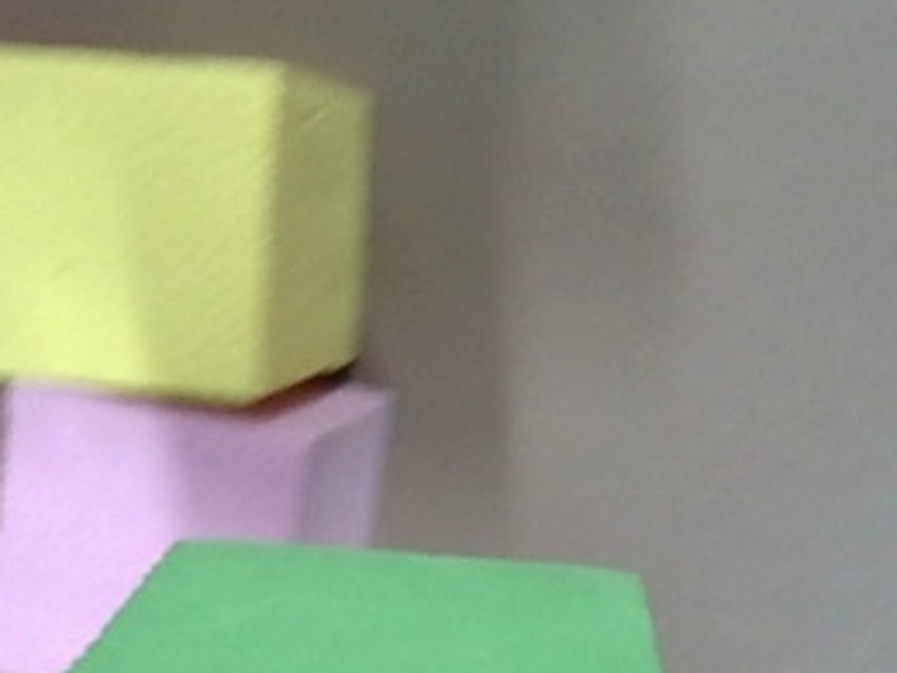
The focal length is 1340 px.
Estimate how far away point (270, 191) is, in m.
0.235
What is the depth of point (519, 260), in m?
0.289
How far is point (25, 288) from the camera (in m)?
0.245
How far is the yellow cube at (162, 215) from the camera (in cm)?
23.8
